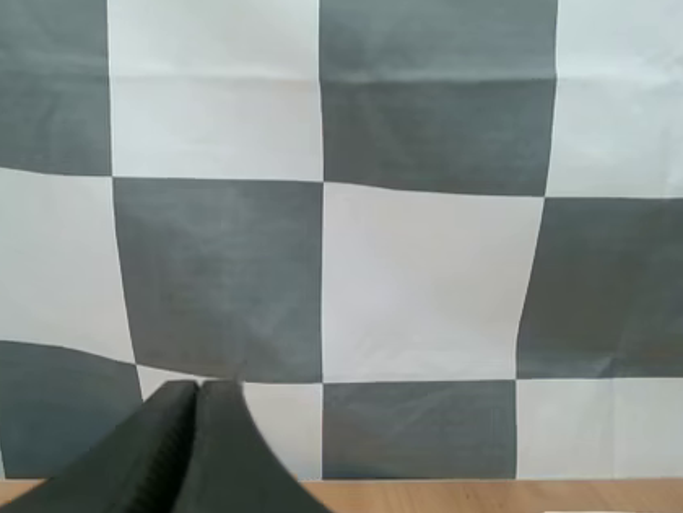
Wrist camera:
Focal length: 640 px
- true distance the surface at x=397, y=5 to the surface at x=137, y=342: 12.2 inches
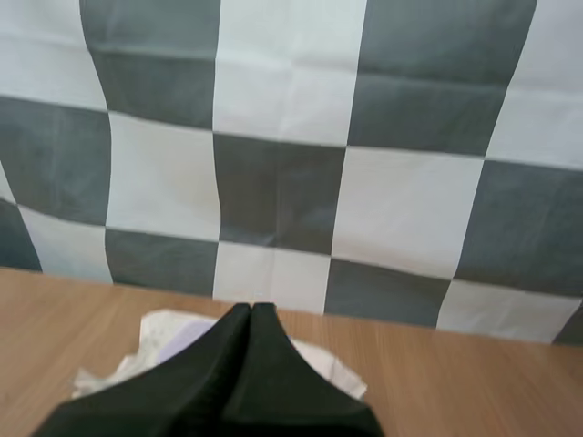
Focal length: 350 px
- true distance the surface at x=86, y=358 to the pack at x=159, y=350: 5.2 inches
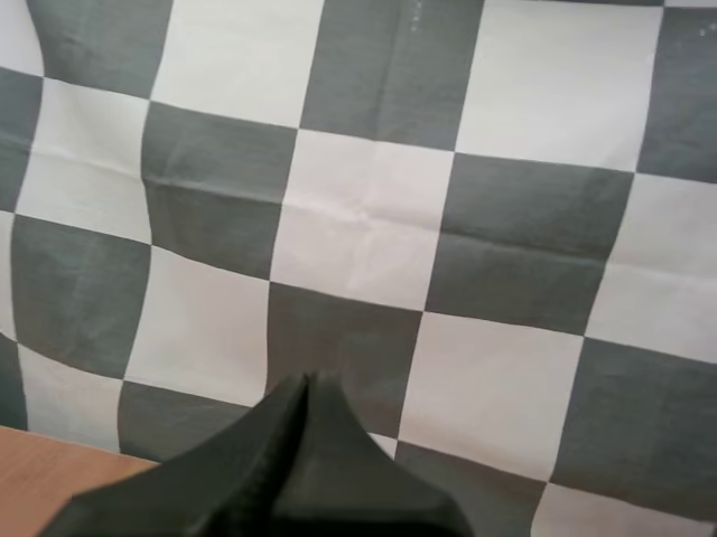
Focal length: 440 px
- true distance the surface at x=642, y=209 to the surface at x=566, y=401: 7.6 inches
